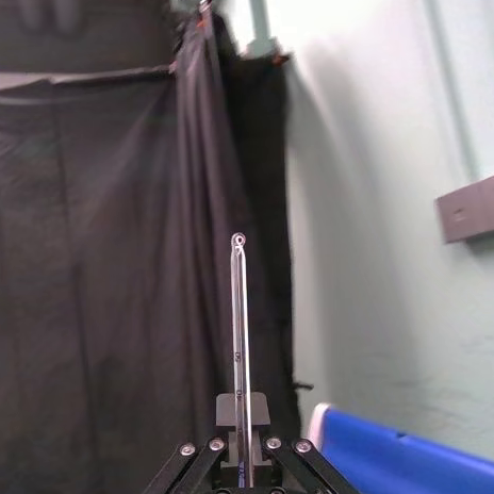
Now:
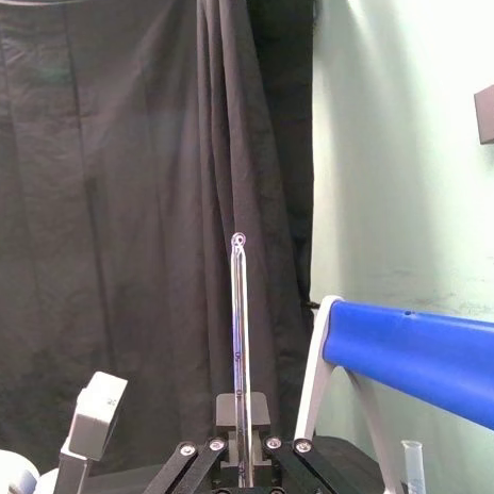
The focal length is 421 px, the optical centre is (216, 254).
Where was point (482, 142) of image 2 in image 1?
[446, 241]
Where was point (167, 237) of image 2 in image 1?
[152, 322]
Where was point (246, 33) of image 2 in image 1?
[226, 135]
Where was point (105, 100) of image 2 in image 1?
[92, 190]
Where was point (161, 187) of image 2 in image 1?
[146, 273]
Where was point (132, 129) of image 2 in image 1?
[118, 217]
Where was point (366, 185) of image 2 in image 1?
[343, 269]
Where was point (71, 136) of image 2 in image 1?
[58, 224]
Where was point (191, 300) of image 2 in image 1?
[177, 386]
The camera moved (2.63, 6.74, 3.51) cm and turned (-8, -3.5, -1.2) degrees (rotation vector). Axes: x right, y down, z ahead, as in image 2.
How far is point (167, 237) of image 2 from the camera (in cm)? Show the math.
Same point in image 1: (152, 322)
Lens distortion: small
Without the rotation = (152, 322) rotated by (8, 3.5, 1.2) degrees = (178, 261)
Parallax in y = 261 - 237 = 24 px
Pixels from centre = 261 - 254 = 7 px
Depth = (focal length · move down - pixels from centre · move ahead) / parallax = (421 · 6.74 - 7 · 3.51) / 24 = (2837.54 - 24.57) / 24 = 2812.97 / 24 = 117.2 cm
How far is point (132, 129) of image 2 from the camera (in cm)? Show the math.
Same point in image 1: (118, 217)
Lens distortion: small
Without the rotation = (118, 217) rotated by (8, 3.5, 1.2) degrees = (144, 156)
Parallax in y = 156 - 129 = 27 px
Pixels from centre = 156 - 254 = -98 px
Depth = (focal length · move down - pixels from centre · move ahead) / parallax = (421 · 6.74 - (-98) · 3.51) / 27 = (2837.54 - (-343.98)) / 27 = 3181.52 / 27 = 117.8 cm
